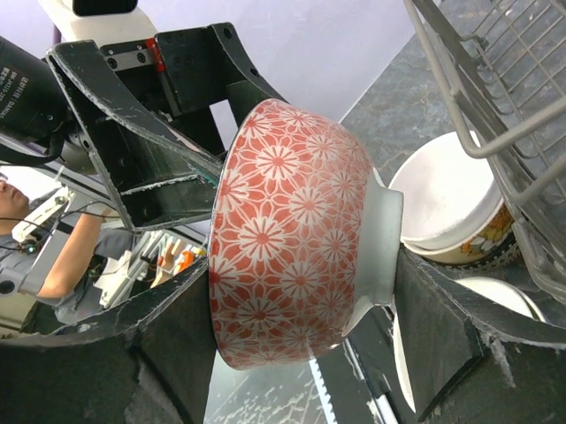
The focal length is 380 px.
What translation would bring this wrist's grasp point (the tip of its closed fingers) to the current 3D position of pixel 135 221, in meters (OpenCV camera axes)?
(-0.090, -0.012, 0.066)

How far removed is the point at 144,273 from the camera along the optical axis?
1.371 metres

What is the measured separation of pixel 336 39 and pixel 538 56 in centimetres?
39.5

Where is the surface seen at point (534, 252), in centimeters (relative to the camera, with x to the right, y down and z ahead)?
(12.3, 2.0, 17.6)

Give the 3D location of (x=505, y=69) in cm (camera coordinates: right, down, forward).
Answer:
(28.2, -18.1, 46.1)

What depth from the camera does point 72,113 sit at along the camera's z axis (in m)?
0.267

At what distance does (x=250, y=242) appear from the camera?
0.379 ft

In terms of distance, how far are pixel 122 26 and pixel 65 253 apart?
623mm

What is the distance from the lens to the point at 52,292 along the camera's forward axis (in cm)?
72.2

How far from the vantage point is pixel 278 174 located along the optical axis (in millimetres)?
122

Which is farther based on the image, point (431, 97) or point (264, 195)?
point (431, 97)

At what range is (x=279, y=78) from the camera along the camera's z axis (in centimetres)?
75.4

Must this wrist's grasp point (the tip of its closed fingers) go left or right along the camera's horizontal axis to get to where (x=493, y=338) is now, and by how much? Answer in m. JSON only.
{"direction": "right", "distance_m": 0.026}

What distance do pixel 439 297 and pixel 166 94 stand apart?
215 millimetres

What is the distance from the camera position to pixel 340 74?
772 millimetres

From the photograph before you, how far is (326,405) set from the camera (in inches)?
16.86

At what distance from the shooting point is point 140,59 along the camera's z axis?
235mm

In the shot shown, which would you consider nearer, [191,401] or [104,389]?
[104,389]

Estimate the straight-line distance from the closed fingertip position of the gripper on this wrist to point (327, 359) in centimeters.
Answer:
35.4

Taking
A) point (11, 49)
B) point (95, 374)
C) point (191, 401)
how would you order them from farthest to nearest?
point (11, 49)
point (191, 401)
point (95, 374)

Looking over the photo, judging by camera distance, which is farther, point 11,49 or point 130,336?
point 11,49

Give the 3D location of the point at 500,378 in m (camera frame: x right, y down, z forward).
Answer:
(0.036, 0.028, 0.060)

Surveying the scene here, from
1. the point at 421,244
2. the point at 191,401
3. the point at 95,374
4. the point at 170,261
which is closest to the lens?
the point at 95,374

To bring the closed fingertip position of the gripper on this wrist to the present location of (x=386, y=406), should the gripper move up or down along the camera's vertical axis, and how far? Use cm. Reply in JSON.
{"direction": "down", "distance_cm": 17.6}

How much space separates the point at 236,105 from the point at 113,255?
57.53 inches

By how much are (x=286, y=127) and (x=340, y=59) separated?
0.689m

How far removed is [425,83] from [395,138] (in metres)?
0.102
